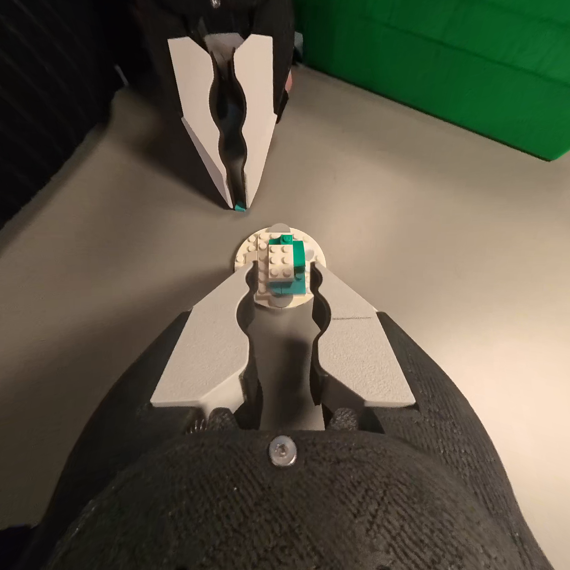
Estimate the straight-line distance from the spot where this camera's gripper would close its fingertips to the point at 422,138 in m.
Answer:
0.192

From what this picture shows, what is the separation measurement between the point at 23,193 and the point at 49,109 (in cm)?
6.3

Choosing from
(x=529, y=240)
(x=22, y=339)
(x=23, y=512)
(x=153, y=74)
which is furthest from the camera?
(x=153, y=74)

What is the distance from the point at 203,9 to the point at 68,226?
16.8 centimetres

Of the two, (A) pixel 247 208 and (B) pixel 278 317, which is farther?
(A) pixel 247 208

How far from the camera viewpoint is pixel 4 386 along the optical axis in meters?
0.138

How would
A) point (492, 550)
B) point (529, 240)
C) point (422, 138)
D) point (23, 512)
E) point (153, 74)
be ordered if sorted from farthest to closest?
1. point (153, 74)
2. point (422, 138)
3. point (529, 240)
4. point (23, 512)
5. point (492, 550)

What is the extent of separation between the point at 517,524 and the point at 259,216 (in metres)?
0.184

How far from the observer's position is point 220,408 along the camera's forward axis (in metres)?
0.061

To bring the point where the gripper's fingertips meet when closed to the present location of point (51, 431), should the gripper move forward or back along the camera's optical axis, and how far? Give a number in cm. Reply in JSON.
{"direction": "back", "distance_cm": 2.3}

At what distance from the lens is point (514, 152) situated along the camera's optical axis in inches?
8.61

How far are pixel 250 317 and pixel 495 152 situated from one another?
10.70 inches

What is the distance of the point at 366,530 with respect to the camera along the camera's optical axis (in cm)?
4.0

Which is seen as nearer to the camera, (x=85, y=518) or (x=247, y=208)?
(x=85, y=518)

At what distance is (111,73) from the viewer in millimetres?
225

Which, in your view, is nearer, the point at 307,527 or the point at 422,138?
the point at 307,527

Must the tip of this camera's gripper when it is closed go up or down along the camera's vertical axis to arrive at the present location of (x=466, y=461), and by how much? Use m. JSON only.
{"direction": "down", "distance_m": 0.052}

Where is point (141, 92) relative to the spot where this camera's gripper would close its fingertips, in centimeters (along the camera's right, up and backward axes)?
(-14.6, 18.2, -9.0)

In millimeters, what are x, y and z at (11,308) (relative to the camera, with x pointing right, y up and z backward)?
(-178, -15, -155)

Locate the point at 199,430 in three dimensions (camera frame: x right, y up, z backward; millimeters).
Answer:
(-23, -39, -65)

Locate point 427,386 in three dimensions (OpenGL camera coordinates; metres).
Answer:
(0.040, -0.028, -0.067)

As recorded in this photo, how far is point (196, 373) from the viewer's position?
0.071 meters

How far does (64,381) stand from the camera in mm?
139

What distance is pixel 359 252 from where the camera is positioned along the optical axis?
17.6 centimetres

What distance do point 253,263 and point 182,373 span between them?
0.227 feet

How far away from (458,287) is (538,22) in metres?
0.180

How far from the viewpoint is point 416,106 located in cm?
23.7
